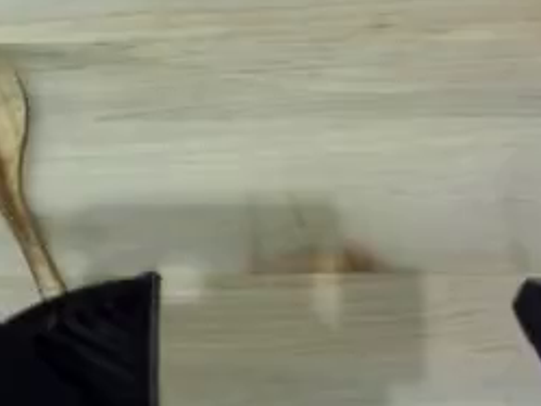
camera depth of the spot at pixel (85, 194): 451 millimeters
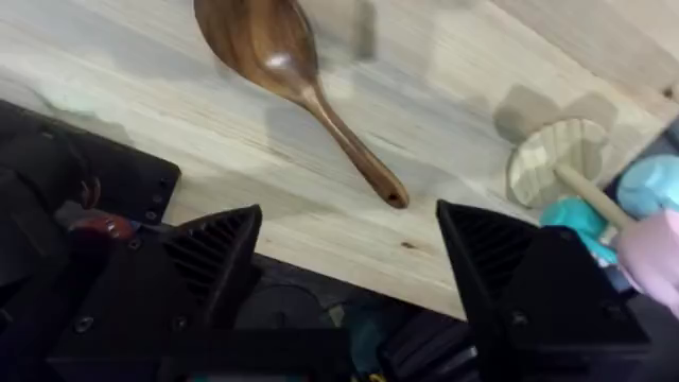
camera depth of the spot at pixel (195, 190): 361 millimeters
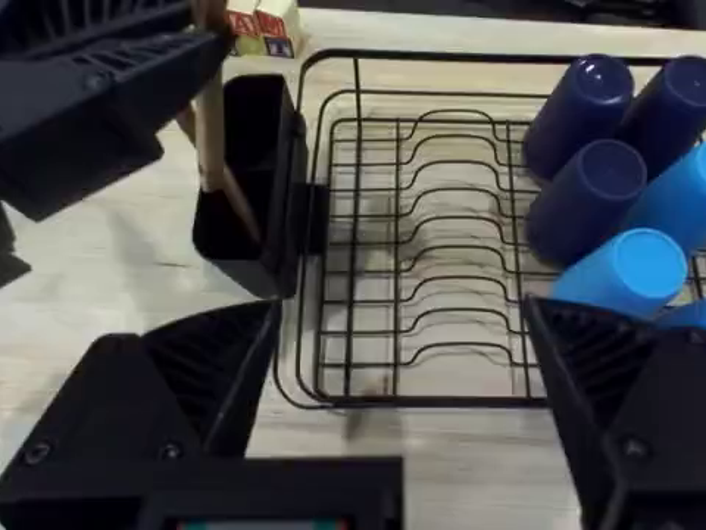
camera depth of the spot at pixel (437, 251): 494 millimeters
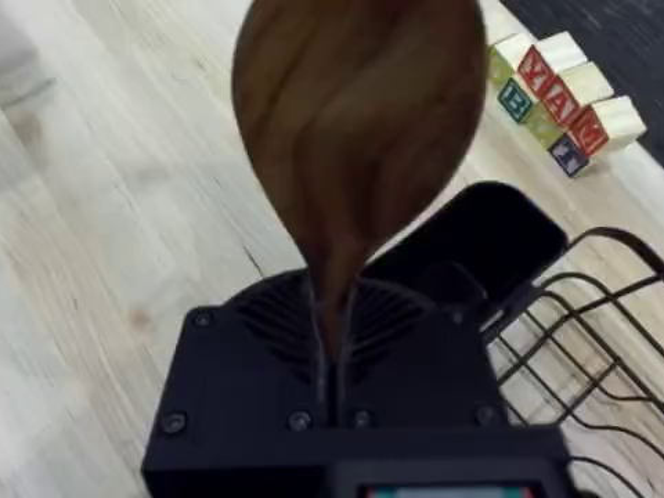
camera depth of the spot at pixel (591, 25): 1642 millimeters
